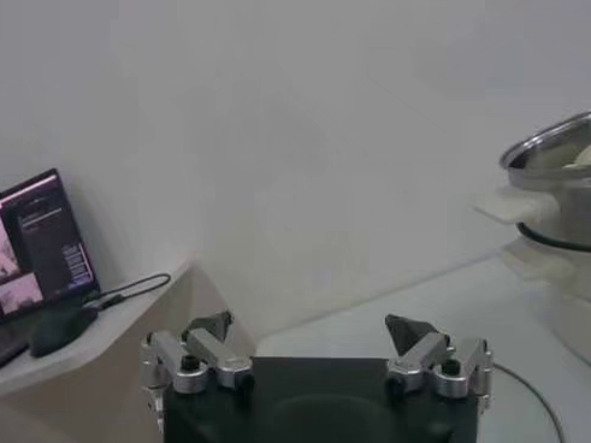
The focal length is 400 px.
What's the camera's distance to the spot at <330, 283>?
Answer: 74.5 cm
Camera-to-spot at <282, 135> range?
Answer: 68.9 cm
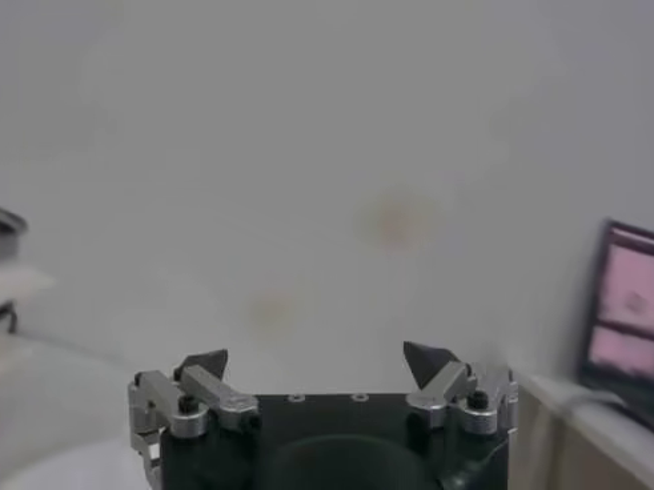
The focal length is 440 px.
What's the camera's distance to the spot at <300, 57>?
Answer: 66.0 cm
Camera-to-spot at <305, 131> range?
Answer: 66.6 cm
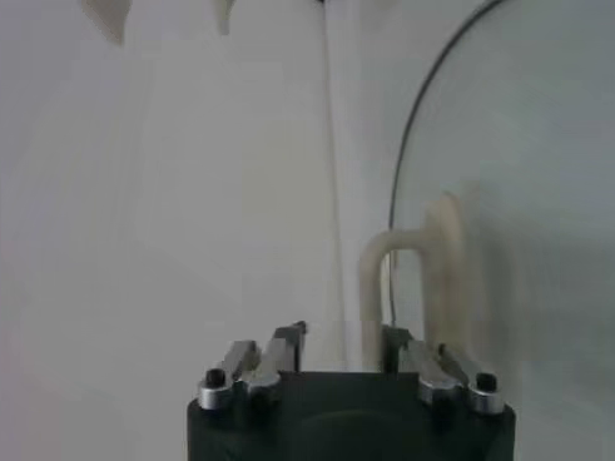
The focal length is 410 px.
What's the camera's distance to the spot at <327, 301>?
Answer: 54.0 cm
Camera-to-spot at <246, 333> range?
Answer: 52.7 cm
